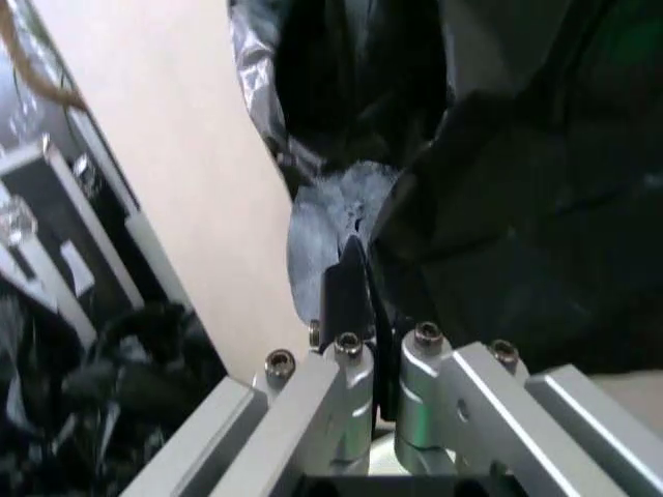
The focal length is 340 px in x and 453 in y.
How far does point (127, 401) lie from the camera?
69.2 centimetres

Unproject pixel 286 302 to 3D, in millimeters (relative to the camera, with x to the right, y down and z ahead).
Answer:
(-74, 68, 598)

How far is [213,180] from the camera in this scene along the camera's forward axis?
22.24 inches

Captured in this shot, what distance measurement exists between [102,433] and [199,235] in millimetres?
363

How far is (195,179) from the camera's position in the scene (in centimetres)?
58.6

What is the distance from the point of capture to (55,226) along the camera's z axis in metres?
0.95

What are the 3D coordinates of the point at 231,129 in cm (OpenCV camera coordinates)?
(-14.5, -13.7, 50.4)

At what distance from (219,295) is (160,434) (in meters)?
0.27

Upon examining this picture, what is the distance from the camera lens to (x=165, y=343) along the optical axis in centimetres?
97.3

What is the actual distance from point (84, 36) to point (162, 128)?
171 millimetres

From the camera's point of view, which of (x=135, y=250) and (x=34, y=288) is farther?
(x=135, y=250)

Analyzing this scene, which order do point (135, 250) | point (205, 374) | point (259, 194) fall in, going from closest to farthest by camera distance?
point (259, 194), point (205, 374), point (135, 250)

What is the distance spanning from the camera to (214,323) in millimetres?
743

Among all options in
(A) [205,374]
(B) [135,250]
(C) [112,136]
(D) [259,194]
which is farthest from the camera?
(B) [135,250]

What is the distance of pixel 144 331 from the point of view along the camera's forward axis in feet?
3.23

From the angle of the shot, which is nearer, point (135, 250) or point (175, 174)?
point (175, 174)

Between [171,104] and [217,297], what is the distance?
297 mm

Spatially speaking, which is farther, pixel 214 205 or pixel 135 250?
pixel 135 250

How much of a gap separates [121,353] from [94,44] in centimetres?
45.4

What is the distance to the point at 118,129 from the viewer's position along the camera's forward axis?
0.63 metres

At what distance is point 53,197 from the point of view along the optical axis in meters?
0.96

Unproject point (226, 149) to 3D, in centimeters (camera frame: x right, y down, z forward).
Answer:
(-15.9, -11.9, 52.4)

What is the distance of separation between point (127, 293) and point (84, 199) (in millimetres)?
247
